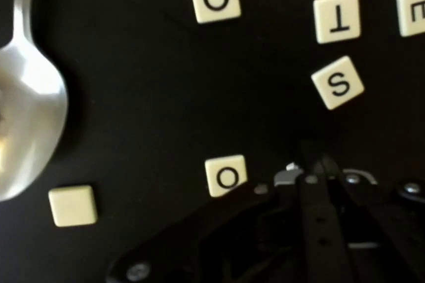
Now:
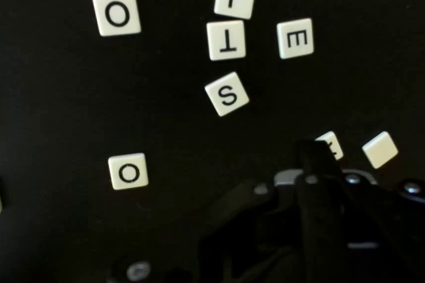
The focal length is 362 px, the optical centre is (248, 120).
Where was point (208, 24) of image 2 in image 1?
[316, 1]
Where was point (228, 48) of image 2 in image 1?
[339, 27]
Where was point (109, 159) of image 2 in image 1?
[206, 162]
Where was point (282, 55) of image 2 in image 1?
[404, 33]
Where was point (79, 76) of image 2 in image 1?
[175, 70]
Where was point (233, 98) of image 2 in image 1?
[345, 87]
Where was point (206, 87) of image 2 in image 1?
[313, 76]
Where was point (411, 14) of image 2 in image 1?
out of view
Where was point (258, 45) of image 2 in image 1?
[374, 23]
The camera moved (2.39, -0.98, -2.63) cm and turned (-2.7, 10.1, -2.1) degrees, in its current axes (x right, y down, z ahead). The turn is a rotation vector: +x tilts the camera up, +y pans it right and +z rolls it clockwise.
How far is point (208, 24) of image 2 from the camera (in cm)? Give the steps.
Match in image 1: (316, 1)
Lens distortion: small
Without the rotation = (316, 1) rotated by (2.7, -10.1, 2.1) degrees = (257, -14)
Disparity in x = 257 - 208 = 49 px
Pixels from centre = 257 - 248 = 9 px
Depth = (focal length * move right - pixels from centre * move ahead) / disparity = (362 * 2.39 - 9 * (-2.63)) / 49 = (865.18 - (-23.67)) / 49 = 888.85 / 49 = 18.1 cm
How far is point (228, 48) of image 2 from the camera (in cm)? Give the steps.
Match in image 1: (339, 27)
Lens distortion: small
Without the rotation = (339, 27) rotated by (2.7, -10.1, 2.1) degrees = (278, 14)
Disparity in x = 278 - 228 = 50 px
Pixels from centre = 278 - 248 = 30 px
Depth = (focal length * move right - pixels from centre * move ahead) / disparity = (362 * 2.39 - 30 * (-2.63)) / 50 = (865.18 - (-78.9)) / 50 = 944.08 / 50 = 18.9 cm
